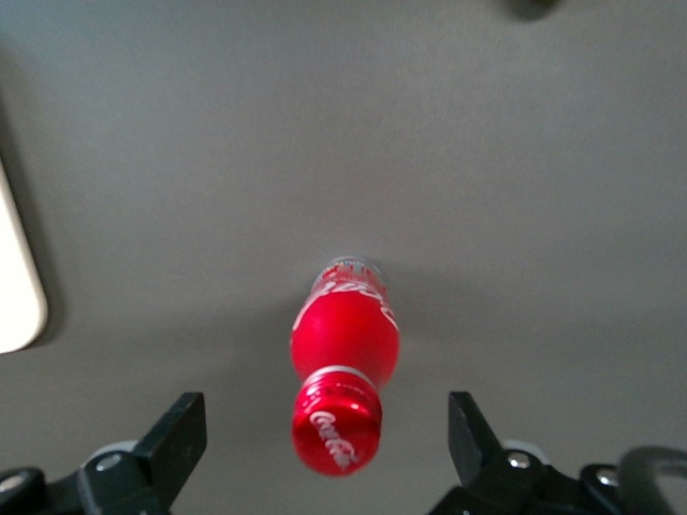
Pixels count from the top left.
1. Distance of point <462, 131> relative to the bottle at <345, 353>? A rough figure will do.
I get 190mm.
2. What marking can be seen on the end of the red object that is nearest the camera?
It has white, flowing script lettering that reads Coca-Cola.
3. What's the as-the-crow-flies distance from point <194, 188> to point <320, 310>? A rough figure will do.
That's roughly 154mm.
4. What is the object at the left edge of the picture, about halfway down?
A white object with a rounded corner
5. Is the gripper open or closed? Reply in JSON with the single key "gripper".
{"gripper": "open"}
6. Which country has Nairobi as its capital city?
Kenya
